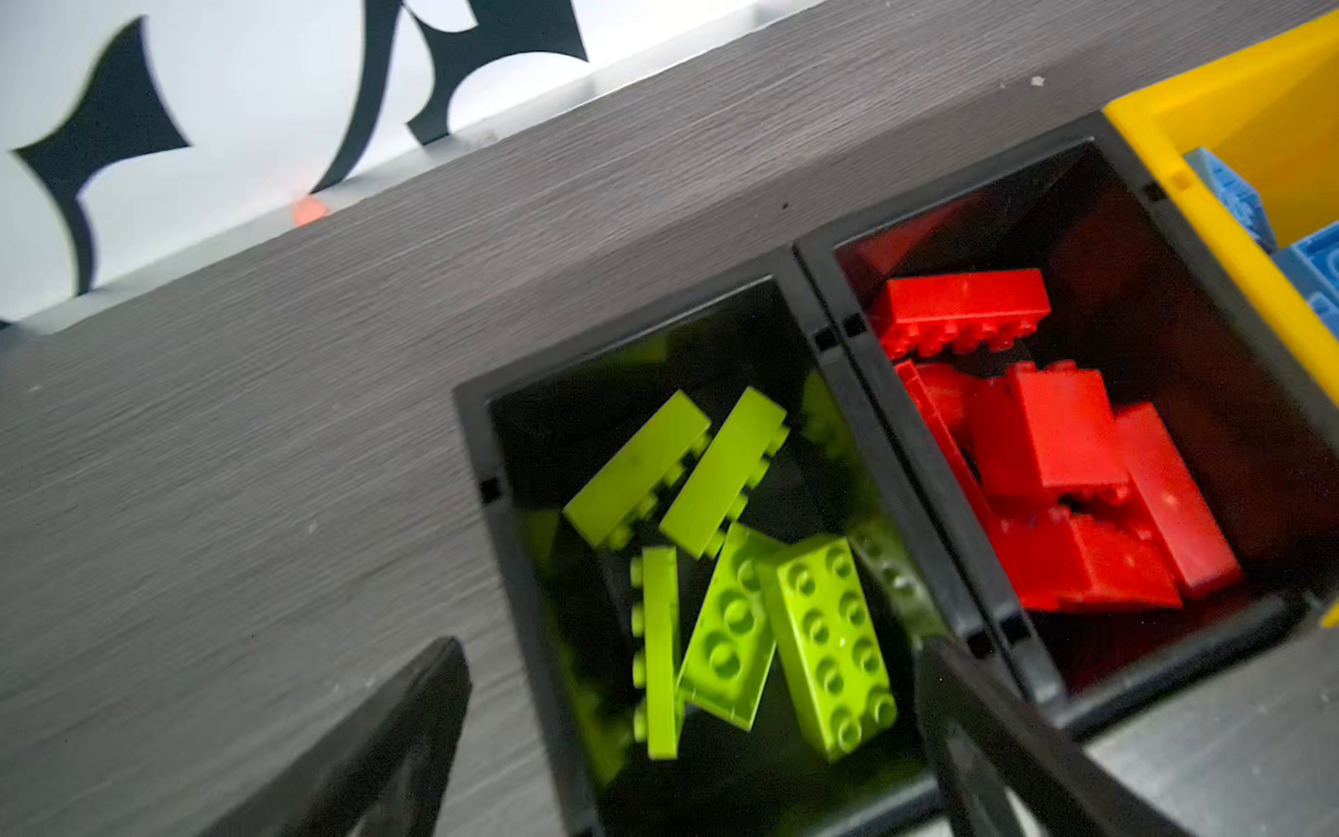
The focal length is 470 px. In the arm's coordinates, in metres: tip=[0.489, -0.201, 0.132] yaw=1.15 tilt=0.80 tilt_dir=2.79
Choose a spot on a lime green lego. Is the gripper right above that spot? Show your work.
Lime green lego: pixel (736, 460)
Going straight down, the gripper lands at: (697, 622)
Offset right in the picture ≈ 0.017 m
Offset up in the picture ≈ 0.058 m
Picture right, in the arm's axes = (cos(yaw), sin(yaw)) = (cos(1.15), sin(1.15)) = (0.408, 0.913)
Picture up, in the arm's axes = (-sin(yaw), cos(yaw)) = (-0.913, 0.408)
Move = offset right × picture right + offset up × picture up = 0.017 × (0.408, 0.913) + 0.058 × (-0.913, 0.408) = (-0.046, 0.039) m
Target = tip + move = (0.489, -0.201) + (-0.046, 0.039) = (0.443, -0.162) m
Distance to move = √((-0.046)² + 0.039²) = 0.060 m
Lined up (within 0.02 m)? 0.060 ≥ 0.02, so no
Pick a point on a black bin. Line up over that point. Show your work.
Black bin: pixel (1062, 207)
Going straight down, the gripper lands at: (697, 622)
Offset right in the picture ≈ 0.144 m
Offset up in the picture ≈ 0.141 m
Picture right, in the arm's axes = (cos(yaw), sin(yaw)) = (cos(1.15), sin(1.15)) = (0.408, 0.913)
Picture up, in the arm's axes = (-sin(yaw), cos(yaw)) = (-0.913, 0.408)
Move = offset right × picture right + offset up × picture up = 0.144 × (0.408, 0.913) + 0.141 × (-0.913, 0.408) = (-0.070, 0.189) m
Target = tip + move = (0.489, -0.201) + (-0.070, 0.189) = (0.419, -0.012) m
Distance to move = √((-0.070)² + 0.189²) = 0.202 m
Lined up to begin with (within 0.02 m)? 0.202 ≥ 0.02, so no
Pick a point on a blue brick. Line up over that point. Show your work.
Blue brick: pixel (1229, 187)
Going straight down, the gripper lands at: (697, 622)
Offset right in the picture ≈ 0.233 m
Offset up in the picture ≈ 0.163 m
Picture right, in the arm's axes = (cos(yaw), sin(yaw)) = (cos(1.15), sin(1.15)) = (0.408, 0.913)
Picture up, in the arm's axes = (-sin(yaw), cos(yaw)) = (-0.913, 0.408)
Move = offset right × picture right + offset up × picture up = 0.233 × (0.408, 0.913) + 0.163 × (-0.913, 0.408) = (-0.054, 0.279) m
Target = tip + move = (0.489, -0.201) + (-0.054, 0.279) = (0.435, 0.078) m
Distance to move = √((-0.054)² + 0.279²) = 0.284 m
Lined up to begin with (within 0.02 m)? 0.284 ≥ 0.02, so no
